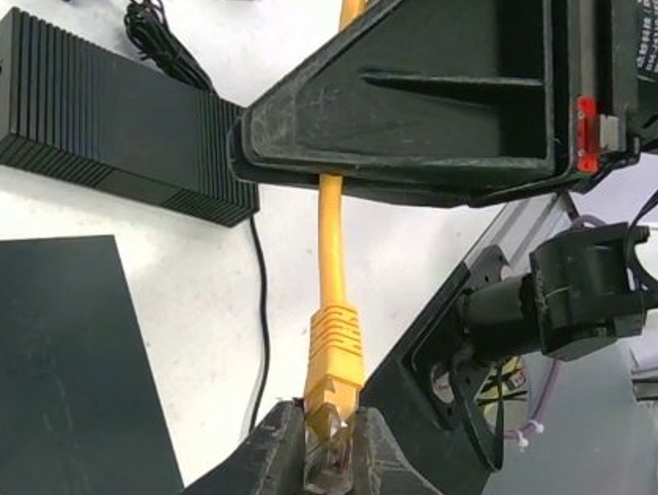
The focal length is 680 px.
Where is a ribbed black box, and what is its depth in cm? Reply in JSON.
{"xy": [103, 126], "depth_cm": 32.4}
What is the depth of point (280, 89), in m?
0.160
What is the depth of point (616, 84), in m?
0.179
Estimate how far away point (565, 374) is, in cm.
69.3
